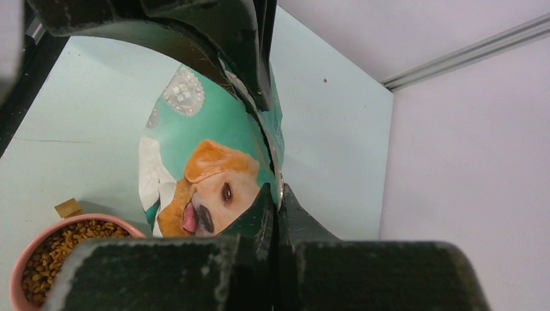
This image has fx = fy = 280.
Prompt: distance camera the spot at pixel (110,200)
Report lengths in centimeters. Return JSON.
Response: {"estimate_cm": 38.2}

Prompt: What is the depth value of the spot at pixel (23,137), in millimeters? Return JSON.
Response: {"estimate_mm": 340}

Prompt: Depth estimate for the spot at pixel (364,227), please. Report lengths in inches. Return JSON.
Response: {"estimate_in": 26.1}

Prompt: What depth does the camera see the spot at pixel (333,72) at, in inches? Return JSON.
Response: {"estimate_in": 26.7}

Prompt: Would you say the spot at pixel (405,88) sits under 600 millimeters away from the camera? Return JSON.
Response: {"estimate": false}

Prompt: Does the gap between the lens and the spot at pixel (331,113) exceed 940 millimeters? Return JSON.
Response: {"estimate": false}

